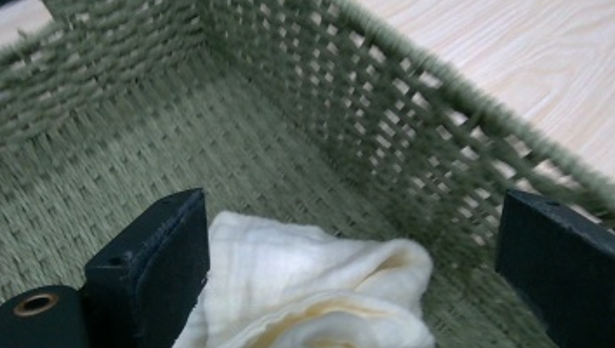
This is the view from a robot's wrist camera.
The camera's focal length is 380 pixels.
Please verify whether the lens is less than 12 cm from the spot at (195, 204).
Yes
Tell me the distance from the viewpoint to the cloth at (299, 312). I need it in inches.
The camera is 6.2 in from the cloth at (299, 312).
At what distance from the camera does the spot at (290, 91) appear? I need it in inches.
It's roughly 9.2 in from the lens.
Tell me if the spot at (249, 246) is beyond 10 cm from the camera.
Yes
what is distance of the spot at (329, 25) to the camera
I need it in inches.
About 6.4 in from the camera.
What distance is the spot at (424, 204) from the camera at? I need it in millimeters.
The camera is 186 mm from the spot at (424, 204).
